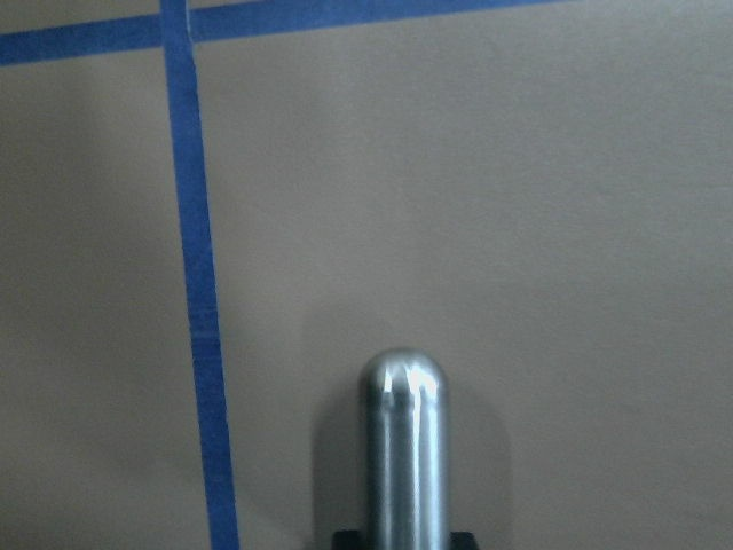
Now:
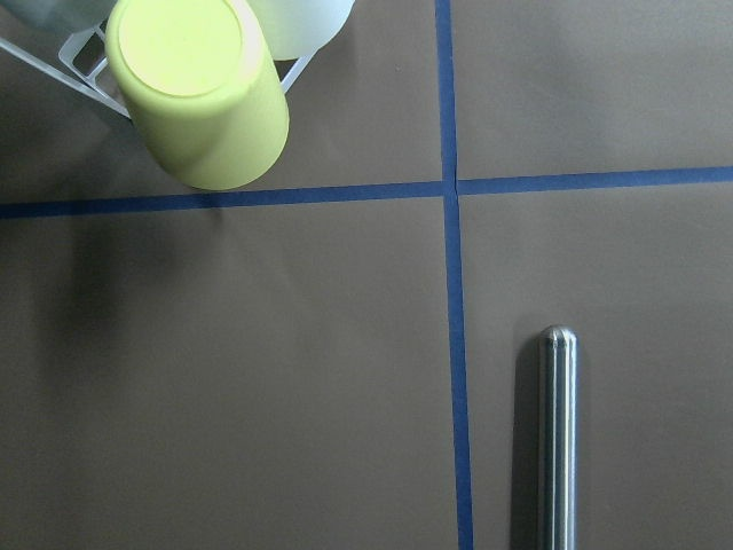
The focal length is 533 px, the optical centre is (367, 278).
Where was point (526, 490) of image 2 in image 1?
out of view
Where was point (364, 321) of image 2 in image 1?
[32, 313]
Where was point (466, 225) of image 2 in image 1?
[212, 107]
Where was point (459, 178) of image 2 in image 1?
[193, 6]
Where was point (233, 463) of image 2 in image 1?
out of view
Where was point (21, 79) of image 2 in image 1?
out of view
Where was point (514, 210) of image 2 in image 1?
[311, 68]
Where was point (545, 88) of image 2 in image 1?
out of view
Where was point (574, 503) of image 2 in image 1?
out of view
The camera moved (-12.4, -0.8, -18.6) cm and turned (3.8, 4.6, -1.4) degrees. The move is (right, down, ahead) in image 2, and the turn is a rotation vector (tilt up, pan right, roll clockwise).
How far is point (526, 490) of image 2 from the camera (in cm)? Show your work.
In image 1: out of view, so can't triangulate
Depth ≈ 35.0 cm
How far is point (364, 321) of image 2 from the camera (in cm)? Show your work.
In image 1: (32, 313)
Lens distortion: small
Without the rotation = (32, 313) rotated by (-3.8, -4.6, 1.4) degrees = (-35, 342)
Disparity in x = -35 - 364 = -399 px
Pixels from centre = -35 - 367 = -402 px
Depth = (focal length × move right - pixels from centre × move ahead) / disparity = (533 × (-12.4) - (-402) × (-18.6)) / (-399) = (-6609.2 - 7477.2) / (-399) = -14086.4 / (-399) = 35.3 cm
